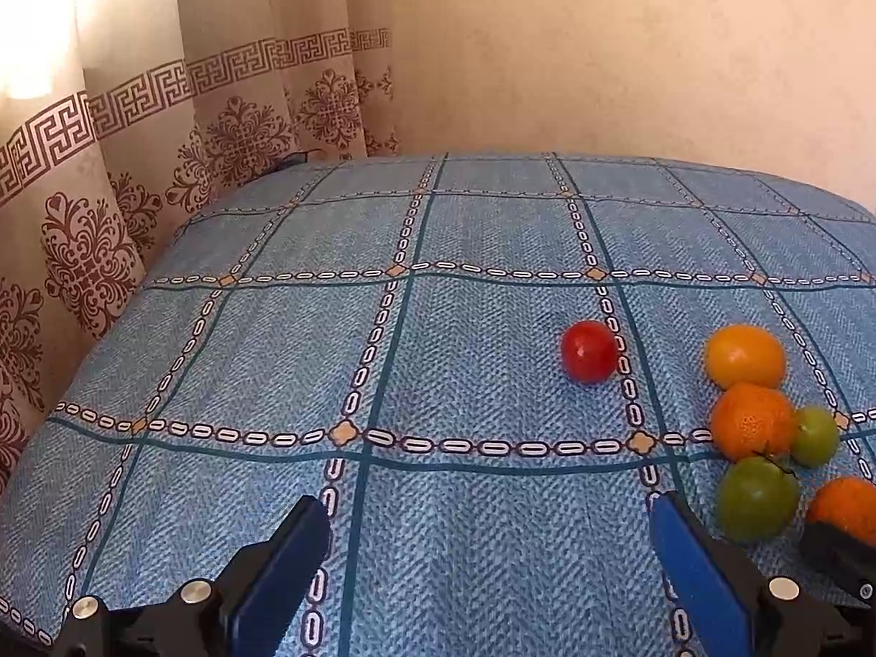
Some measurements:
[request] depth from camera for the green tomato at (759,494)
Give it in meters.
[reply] About 0.13 meters
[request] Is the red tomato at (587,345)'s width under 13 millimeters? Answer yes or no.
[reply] No
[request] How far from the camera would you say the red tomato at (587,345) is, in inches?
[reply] About 8 inches
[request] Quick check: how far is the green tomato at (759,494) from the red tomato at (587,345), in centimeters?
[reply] About 10 centimeters
